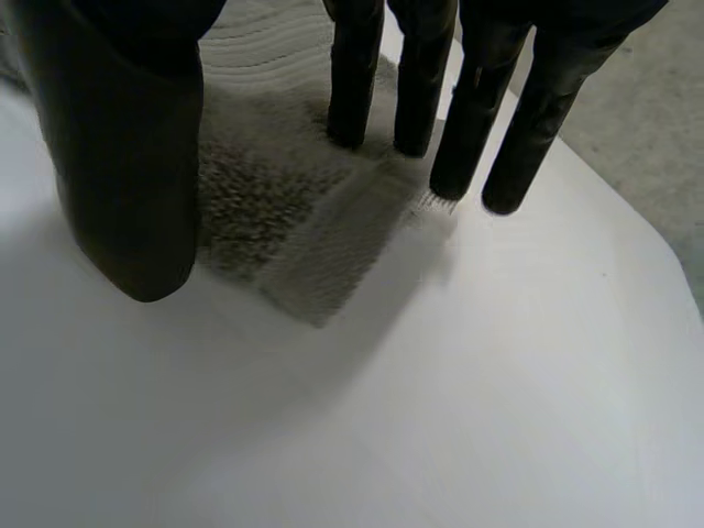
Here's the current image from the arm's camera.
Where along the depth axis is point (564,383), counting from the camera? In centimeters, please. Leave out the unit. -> 16.9
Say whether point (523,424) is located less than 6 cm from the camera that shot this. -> No.
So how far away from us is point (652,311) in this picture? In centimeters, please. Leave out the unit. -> 31.0
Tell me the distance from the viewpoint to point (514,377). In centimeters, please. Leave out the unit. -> 15.0
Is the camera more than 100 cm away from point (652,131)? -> No.
